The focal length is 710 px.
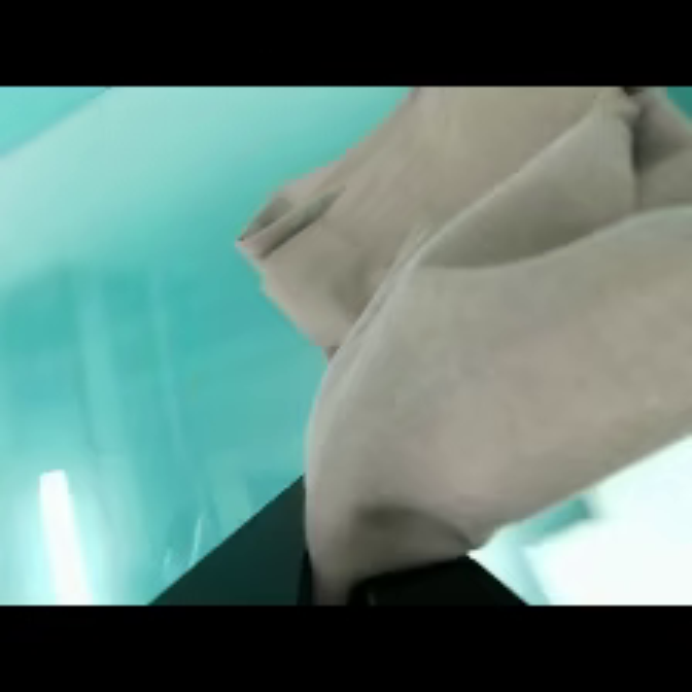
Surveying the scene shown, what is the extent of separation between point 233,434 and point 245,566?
1.137 feet

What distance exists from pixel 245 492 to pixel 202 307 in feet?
0.41

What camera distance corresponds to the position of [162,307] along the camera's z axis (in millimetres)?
491

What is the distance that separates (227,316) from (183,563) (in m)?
0.17

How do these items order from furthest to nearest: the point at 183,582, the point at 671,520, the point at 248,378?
1. the point at 248,378
2. the point at 671,520
3. the point at 183,582

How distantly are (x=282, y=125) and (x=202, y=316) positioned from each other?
0.13 meters

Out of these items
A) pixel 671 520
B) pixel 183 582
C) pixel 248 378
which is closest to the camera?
pixel 183 582

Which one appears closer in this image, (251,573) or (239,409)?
(251,573)

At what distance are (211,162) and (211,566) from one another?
0.40m

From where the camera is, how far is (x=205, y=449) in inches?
18.57

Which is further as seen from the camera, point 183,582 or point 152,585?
point 152,585

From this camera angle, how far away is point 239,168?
0.46 m

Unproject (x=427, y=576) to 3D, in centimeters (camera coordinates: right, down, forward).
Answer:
(2.0, 3.0, 11.1)

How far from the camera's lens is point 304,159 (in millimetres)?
427

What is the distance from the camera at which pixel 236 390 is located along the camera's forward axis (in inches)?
18.08

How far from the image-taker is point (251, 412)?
1.490 feet

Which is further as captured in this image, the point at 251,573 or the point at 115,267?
the point at 115,267

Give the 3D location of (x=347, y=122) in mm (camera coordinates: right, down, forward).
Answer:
(27, -152, 410)

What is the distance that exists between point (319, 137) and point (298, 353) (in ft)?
0.42

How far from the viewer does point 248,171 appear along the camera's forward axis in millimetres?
451

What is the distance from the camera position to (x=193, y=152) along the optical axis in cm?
47.5

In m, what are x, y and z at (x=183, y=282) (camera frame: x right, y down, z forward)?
(-0.079, -0.069, 0.481)

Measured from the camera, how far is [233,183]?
0.46 m
